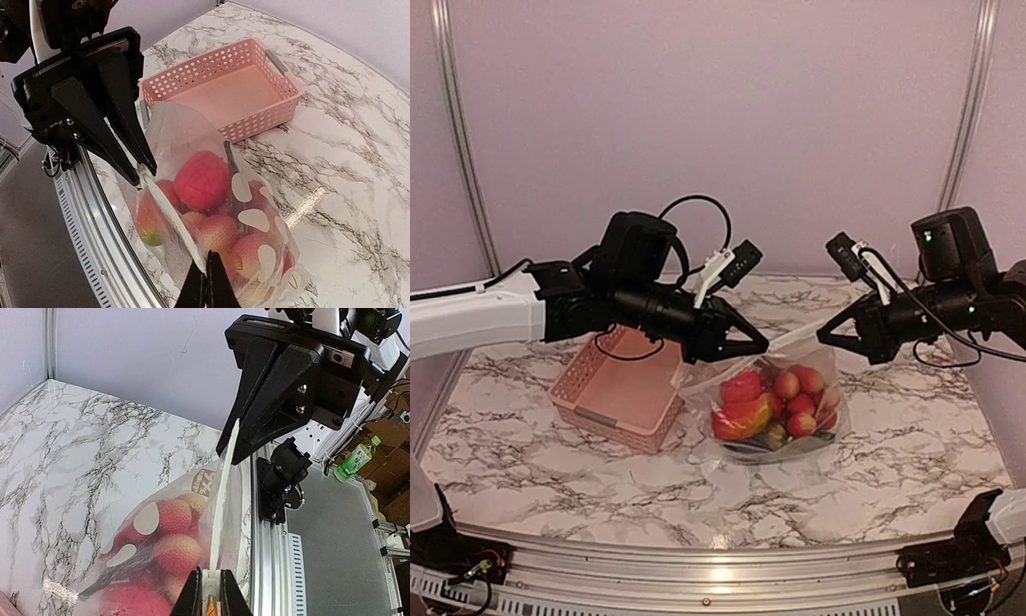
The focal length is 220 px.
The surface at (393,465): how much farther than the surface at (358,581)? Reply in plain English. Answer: By about 1649 millimeters.
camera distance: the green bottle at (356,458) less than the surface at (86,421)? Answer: no
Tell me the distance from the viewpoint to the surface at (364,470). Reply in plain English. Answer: 2187 millimeters.
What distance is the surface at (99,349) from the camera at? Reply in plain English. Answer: I'd say 521 millimeters.
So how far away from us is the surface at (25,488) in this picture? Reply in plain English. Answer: It's roughly 319 millimeters from the lens.
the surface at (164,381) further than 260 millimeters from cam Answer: yes
